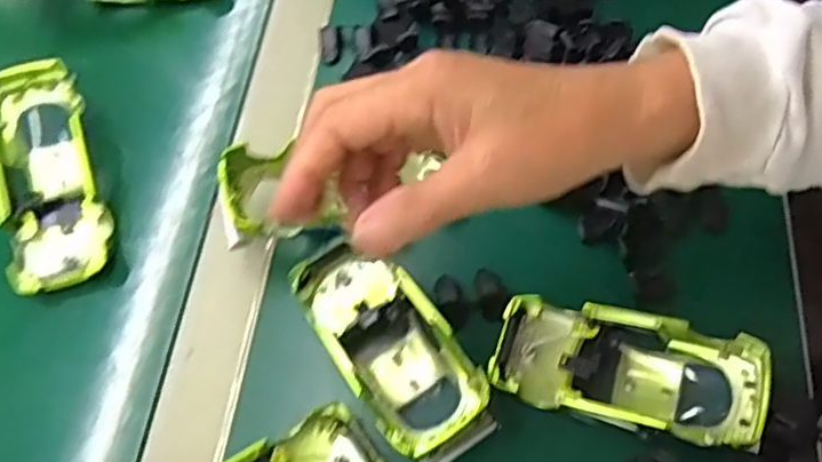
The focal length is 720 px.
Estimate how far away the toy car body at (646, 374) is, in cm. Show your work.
Edges: (498, 339), (769, 401)
Real span ≈ 14.2 cm
Apparent span = √((769 - 498)² + (401 - 339)²) = 278 px
Distance from the camera = focal length · real span / apparent span = 720 · 14.2 / 278 = 36.8 cm
